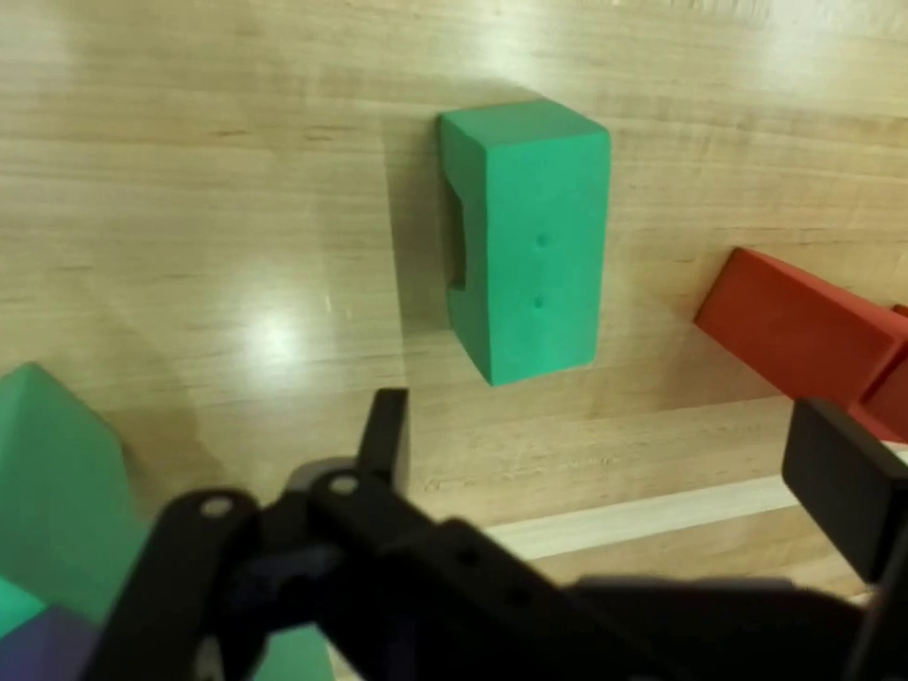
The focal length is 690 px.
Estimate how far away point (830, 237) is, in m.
0.290
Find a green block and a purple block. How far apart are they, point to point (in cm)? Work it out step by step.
Green block: pixel (526, 152), depth ~ 17.0 cm
Purple block: pixel (43, 651), depth ~ 13.8 cm
Offset across the image ~ 14.6 cm
Depth offset = 17.0 - 13.8 = 3.2 cm
Distance = sqrt(offset across the image**2 + depth offset**2) = sqrt(14.6**2 + 3.2**2) = 14.9 cm
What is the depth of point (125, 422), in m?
0.215
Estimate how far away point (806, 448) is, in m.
0.152
